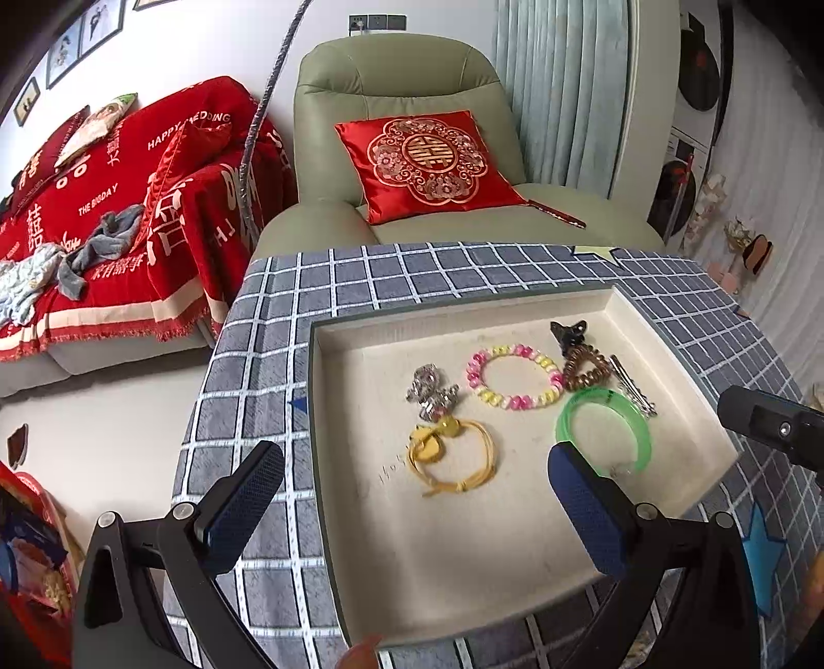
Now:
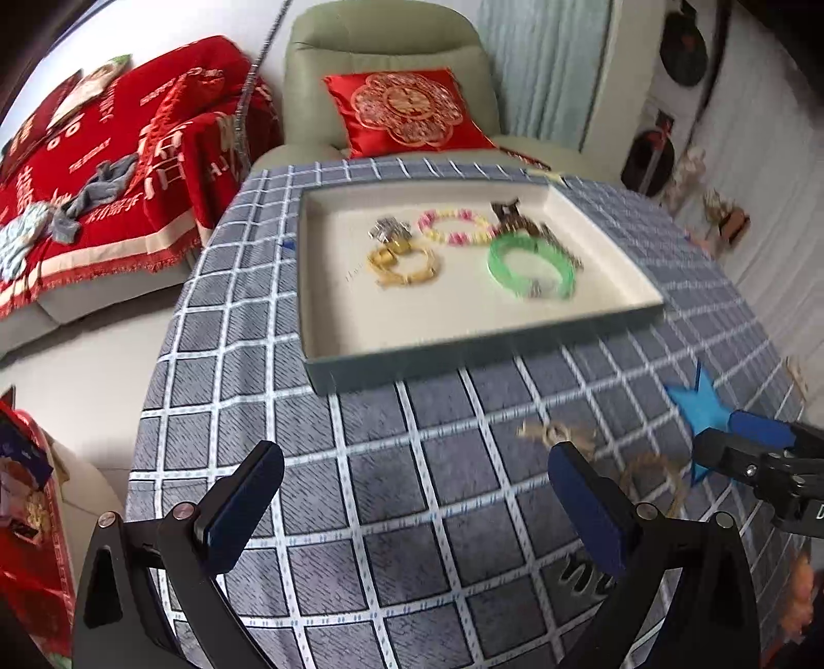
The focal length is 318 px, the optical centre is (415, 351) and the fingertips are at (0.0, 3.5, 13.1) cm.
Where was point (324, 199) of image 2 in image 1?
[342, 333]
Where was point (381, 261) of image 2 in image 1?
[426, 457]
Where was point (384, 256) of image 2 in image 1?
[429, 448]
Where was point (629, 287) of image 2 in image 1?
[707, 441]
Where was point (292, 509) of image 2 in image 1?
out of view
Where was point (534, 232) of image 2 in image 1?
[603, 368]
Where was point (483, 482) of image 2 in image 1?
out of view
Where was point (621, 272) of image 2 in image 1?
[697, 417]
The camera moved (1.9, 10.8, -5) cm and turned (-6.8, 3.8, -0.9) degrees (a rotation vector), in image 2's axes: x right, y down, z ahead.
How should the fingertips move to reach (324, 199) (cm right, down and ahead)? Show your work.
Same point in image 1: (342, 333)
Lens distortion: too large to triangulate
Estimated depth: about 27.8 cm
Right of the camera: about -9.0 cm
Down from the camera: about -14.9 cm
From the fingertips = (right, down, depth) - fingertips = (-9.0, -14.9, 27.8) - (0.0, 3.5, 13.1) = (-9.0, -18.4, 14.7) cm
Is that point where the fingertips would close? no
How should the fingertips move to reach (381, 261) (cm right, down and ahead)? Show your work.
Same point in image 1: (426, 457)
Lens distortion: small
With the camera's turn undone = (426, 457) rotated by (6.8, -3.8, 0.9) degrees = (404, 416)
Parallax in y = 416 - 261 = 155 px
Pixels from centre = 416 - 351 = 65 px
Depth = (focal length * move down - pixels from centre * move ahead) / parallax = (318 * 10.8 - 65 * (-5)) / 155 = (3434.4 - (-325)) / 155 = 3759.4 / 155 = 24.3 cm
Right of the camera: about -2.7 cm
Down from the camera: about -7.2 cm
From the fingertips = (right, down, depth) - fingertips = (-2.7, -7.2, 24.3) - (0.0, 3.5, 13.1) = (-2.7, -10.7, 11.2) cm
Is that point where the fingertips would close? no
